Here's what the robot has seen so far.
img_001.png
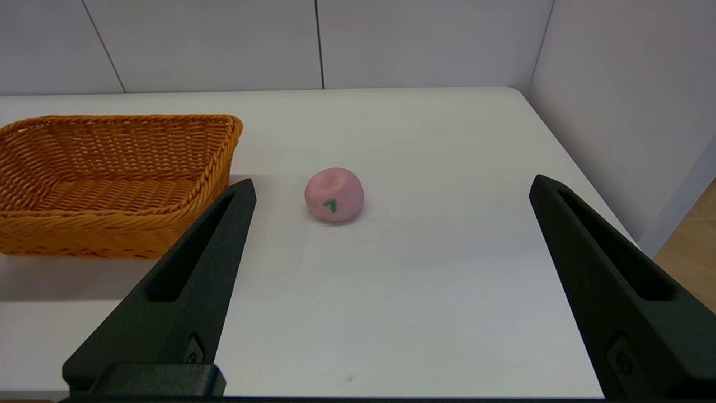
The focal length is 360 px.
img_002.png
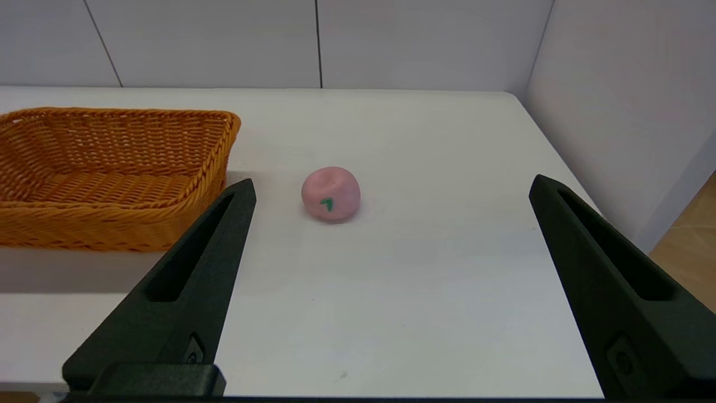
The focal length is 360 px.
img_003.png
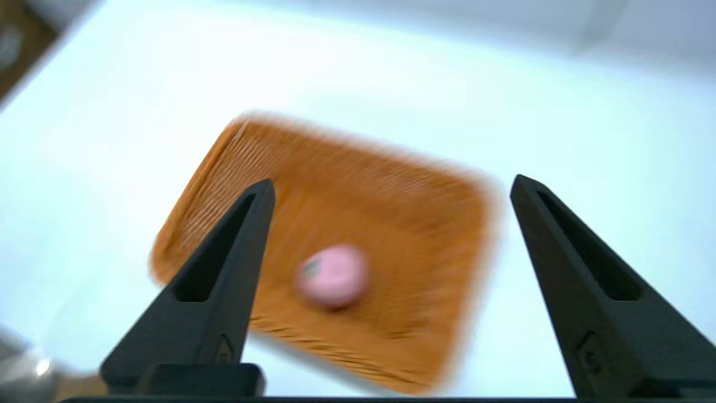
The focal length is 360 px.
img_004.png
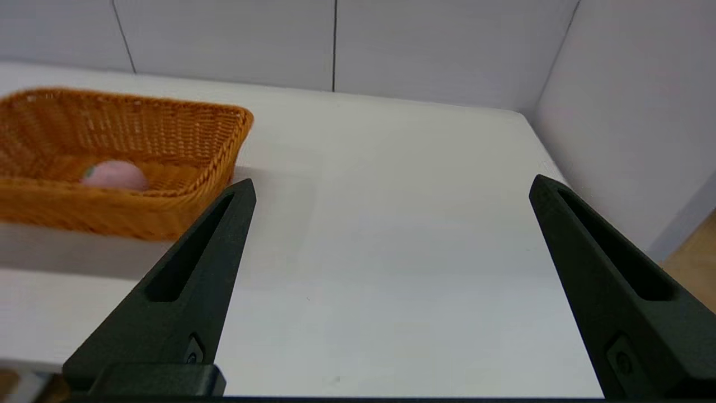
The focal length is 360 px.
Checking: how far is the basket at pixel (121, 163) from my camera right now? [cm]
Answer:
37.1
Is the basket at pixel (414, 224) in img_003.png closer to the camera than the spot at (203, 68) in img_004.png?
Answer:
yes
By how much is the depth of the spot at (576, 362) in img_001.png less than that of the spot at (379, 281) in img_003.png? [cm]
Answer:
12.0
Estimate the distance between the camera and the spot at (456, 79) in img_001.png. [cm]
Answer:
63.8
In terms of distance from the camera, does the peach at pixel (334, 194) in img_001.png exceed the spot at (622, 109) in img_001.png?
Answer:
no
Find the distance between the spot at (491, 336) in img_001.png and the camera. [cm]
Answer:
26.4
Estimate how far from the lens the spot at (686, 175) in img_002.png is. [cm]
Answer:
33.5
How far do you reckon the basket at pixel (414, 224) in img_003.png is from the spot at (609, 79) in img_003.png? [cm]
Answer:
31.6
